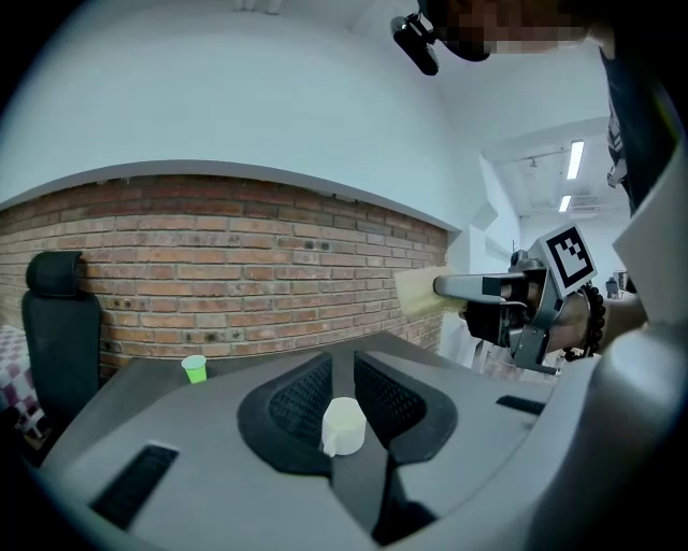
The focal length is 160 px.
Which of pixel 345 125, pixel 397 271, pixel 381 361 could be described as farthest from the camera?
pixel 397 271

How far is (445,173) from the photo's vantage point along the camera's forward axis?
101.0 centimetres

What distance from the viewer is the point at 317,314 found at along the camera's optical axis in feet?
2.329

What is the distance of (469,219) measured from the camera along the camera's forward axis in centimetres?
110.7

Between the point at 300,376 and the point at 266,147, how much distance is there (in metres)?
0.646

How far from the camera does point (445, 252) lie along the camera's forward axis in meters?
1.270

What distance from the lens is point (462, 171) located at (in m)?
1.107

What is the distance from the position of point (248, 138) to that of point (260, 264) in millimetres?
456

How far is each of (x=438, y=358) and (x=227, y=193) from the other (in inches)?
42.49

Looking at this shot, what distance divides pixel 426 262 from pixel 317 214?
0.847 m

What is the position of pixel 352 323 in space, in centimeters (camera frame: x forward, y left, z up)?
(80.6, -3.5, -25.7)

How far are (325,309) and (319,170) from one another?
1.895ft

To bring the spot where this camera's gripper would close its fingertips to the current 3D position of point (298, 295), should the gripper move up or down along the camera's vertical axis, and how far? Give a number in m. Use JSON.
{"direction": "down", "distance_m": 0.041}

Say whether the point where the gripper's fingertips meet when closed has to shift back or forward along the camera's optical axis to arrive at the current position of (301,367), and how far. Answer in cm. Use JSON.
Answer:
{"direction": "back", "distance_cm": 2.7}

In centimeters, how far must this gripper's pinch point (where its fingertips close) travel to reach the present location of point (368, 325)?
79.4

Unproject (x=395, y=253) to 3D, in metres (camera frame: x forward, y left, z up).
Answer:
(0.945, -0.298, 0.118)

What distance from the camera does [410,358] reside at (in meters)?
0.604

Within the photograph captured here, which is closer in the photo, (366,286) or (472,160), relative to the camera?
(366,286)

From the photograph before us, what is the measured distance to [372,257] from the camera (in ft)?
2.808

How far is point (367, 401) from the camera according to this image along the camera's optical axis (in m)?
0.090

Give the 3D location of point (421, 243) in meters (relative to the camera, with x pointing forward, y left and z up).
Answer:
(1.083, -0.545, 0.209)

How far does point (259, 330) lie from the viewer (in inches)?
23.03

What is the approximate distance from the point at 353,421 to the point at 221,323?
1.818ft

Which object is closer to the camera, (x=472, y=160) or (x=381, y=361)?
(x=381, y=361)

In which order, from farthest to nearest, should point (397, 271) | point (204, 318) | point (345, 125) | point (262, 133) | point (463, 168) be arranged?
point (463, 168), point (397, 271), point (345, 125), point (204, 318), point (262, 133)

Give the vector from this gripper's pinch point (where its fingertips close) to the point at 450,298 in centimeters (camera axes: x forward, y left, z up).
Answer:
(7.3, -12.5, 2.1)

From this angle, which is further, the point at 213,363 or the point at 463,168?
the point at 463,168
